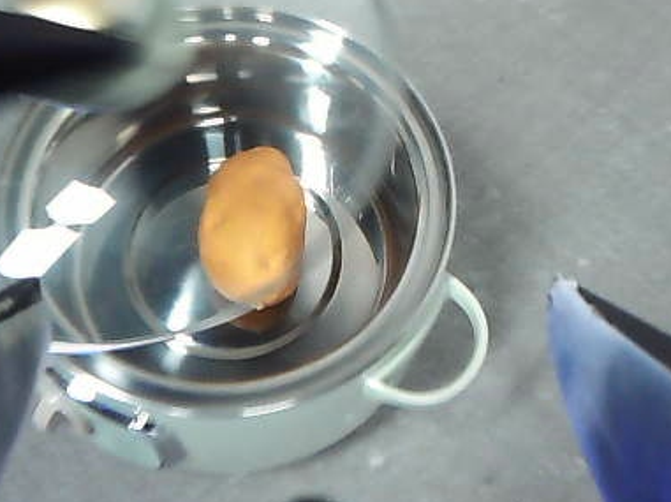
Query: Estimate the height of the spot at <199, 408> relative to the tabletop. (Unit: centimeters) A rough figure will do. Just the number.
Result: 13
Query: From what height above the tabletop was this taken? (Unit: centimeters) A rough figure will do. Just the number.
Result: 50
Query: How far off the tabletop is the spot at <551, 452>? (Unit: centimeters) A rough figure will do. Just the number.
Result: 0
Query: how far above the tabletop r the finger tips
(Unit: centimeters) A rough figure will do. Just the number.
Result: 37
